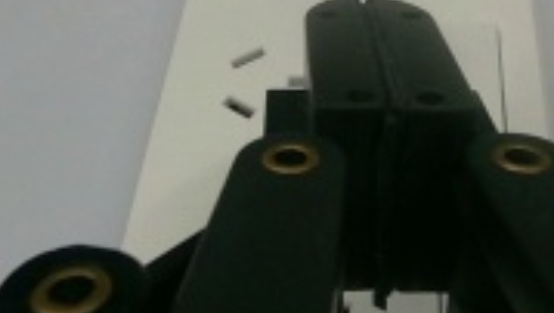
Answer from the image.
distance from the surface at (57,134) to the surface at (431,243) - 13.2 cm.
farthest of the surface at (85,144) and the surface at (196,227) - The surface at (85,144).
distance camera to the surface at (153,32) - 20.5 cm.
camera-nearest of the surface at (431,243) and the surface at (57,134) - The surface at (431,243).
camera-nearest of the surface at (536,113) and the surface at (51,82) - The surface at (536,113).
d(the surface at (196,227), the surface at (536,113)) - 7.5 cm.
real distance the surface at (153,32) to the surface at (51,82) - 3.3 cm.
